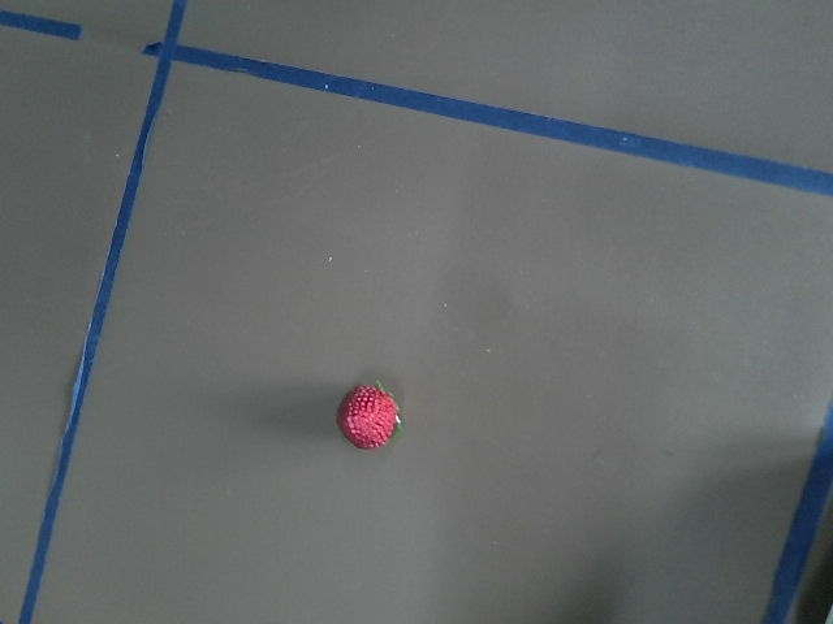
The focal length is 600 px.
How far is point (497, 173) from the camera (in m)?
0.308
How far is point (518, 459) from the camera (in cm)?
30.2
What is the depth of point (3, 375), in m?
0.405
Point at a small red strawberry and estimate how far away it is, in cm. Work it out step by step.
Position in the image: (367, 415)
Endpoints: (346, 394), (391, 438)
Size in the image = sqrt((391 - 346)**2 + (438 - 394)**2) = 63 px
True size ~ 3.2 cm
Depth = focal length * true size / size in the image = 600 * 3.2 / 63 = 30.5 cm
